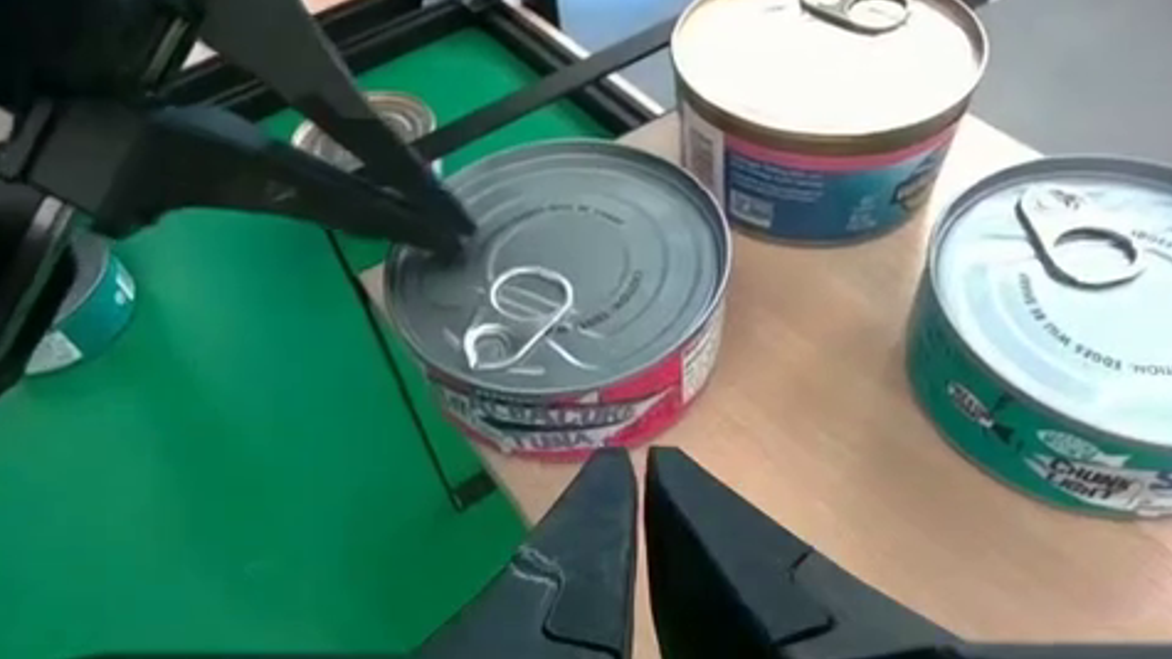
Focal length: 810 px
The red-labelled silver-topped can at (558, 285) measures 8.3 centimetres across.
From the gold-topped can at (827, 62) to the green-labelled can at (1123, 334) it is 10.3 centimetres.
